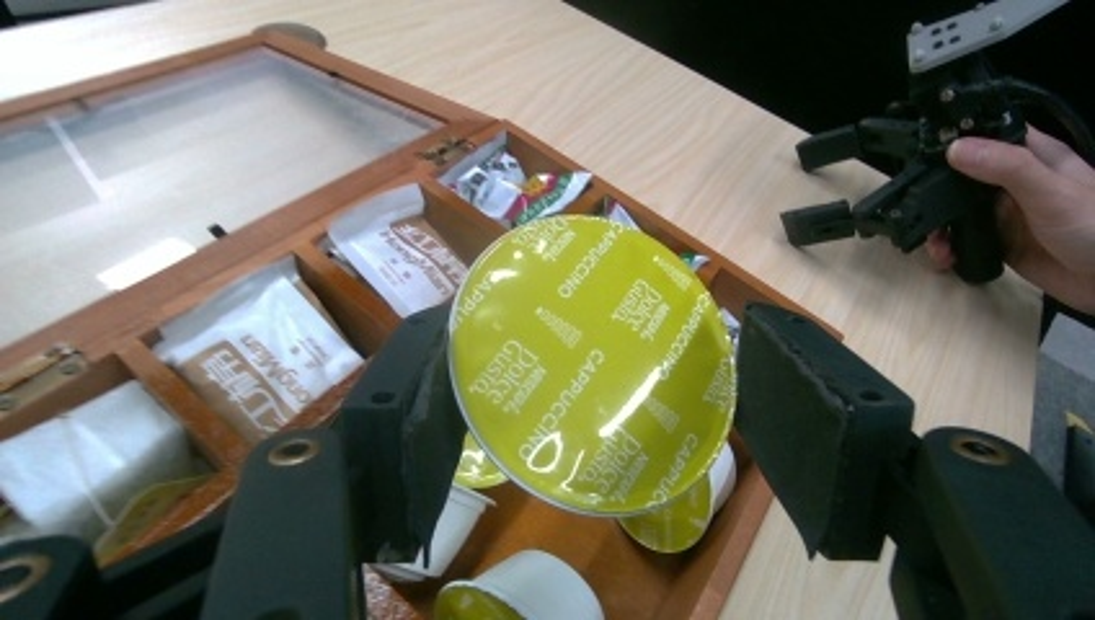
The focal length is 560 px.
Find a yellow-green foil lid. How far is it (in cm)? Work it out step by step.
Location: (590, 350)
Edge pixels: (453, 365), (732, 365)
Apparent size = 732 - 453 = 279 px
True size ≈ 4.8 cm
Depth = focal length * true size / apparent size = 560 * 4.8 / 279 = 9.6 cm
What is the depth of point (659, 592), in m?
0.203
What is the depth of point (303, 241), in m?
0.212
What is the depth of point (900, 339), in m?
0.322
